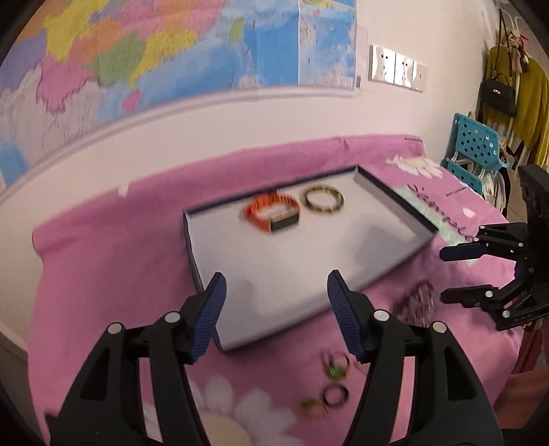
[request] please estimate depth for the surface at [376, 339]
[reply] about 64 millimeters
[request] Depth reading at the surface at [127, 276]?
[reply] about 213 millimeters
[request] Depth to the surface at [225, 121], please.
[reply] about 313 millimeters
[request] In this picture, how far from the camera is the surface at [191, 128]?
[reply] about 296 millimeters
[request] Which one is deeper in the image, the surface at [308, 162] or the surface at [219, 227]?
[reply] the surface at [308, 162]
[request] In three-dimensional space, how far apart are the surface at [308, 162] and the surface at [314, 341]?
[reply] about 326 millimeters
